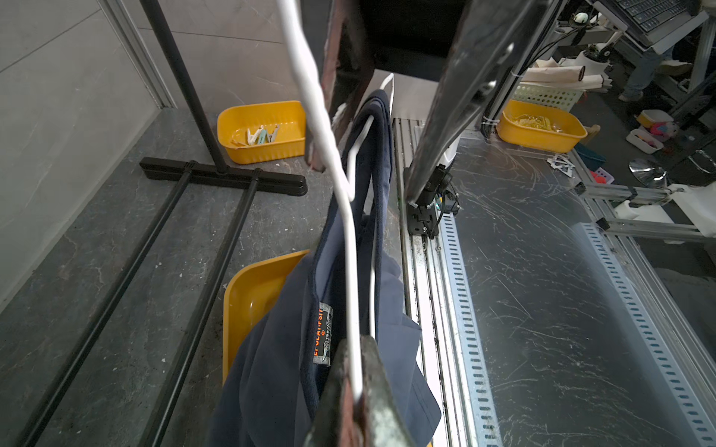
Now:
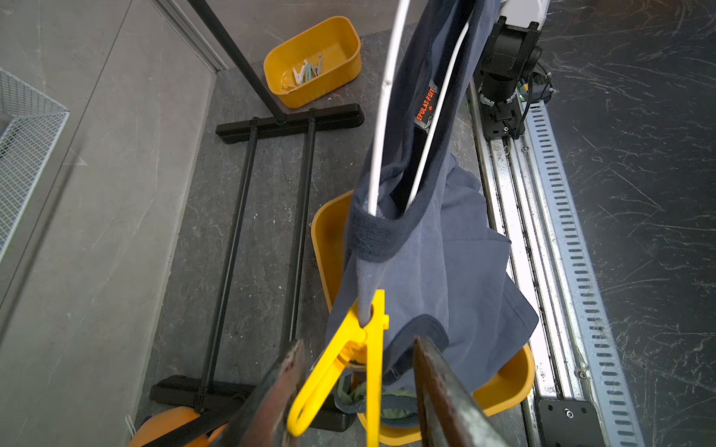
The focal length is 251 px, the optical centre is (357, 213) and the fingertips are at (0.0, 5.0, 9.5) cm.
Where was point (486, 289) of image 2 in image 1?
[397, 379]
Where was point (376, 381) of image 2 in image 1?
out of view
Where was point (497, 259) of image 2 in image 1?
[408, 347]
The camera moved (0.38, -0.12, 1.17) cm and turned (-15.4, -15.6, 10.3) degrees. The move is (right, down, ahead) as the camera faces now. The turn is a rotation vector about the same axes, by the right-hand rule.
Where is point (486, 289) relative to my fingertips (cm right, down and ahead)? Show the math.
Match in image 1: (397, 379)
Lens distortion: small
With the camera's turn undone = (397, 379) rotated by (15.4, 15.6, -10.3) degrees = (485, 290)
Disparity in x = 485 - 486 = -1 px, too small to triangulate
Depth by eye ~ 30.4 cm
Right of the camera ~ 15.7 cm
Down from the camera ~ 8.7 cm
From the fingertips = (right, down, depth) - fingertips = (15.7, 8.7, 30.4) - (0.0, 5.0, 9.5) = (15.7, 3.7, 20.9) cm
Would closing now pinch that exact spot? no
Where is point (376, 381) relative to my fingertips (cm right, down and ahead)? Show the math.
Match in image 1: out of view, so can't triangulate
Depth by eye ~ 8.4 cm
Right of the camera ~ 0.6 cm
Down from the camera ~ 5.3 cm
From the fingertips = (right, down, depth) - fingertips = (0.6, 5.3, 8.4) - (0.0, 5.0, 9.5) = (0.6, 0.3, -1.1) cm
Would closing now pinch that exact spot? yes
